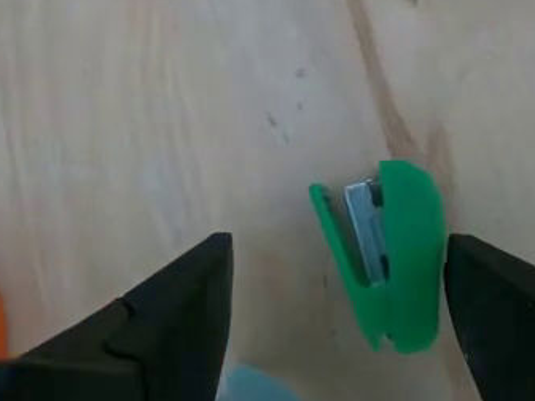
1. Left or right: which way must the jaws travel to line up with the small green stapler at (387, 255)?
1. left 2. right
2
